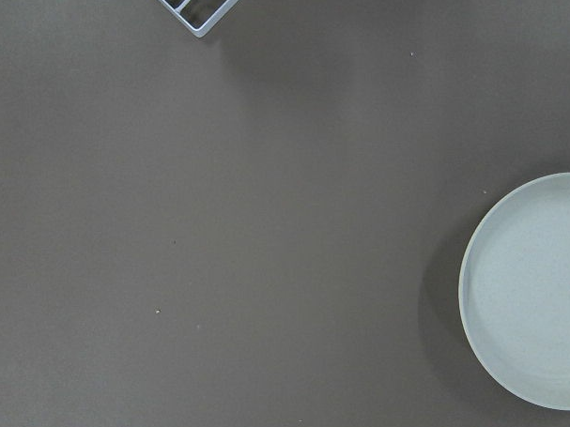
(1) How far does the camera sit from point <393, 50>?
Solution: 15.3 in
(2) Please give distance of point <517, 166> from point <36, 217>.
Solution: 16.9 in
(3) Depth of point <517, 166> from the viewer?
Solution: 15.5 in
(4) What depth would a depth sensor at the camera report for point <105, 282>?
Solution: 15.1 in
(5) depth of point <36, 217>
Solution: 15.0 in
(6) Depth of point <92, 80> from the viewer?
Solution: 15.1 in
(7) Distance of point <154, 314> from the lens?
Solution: 15.1 in
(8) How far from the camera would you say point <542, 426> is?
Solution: 15.5 in
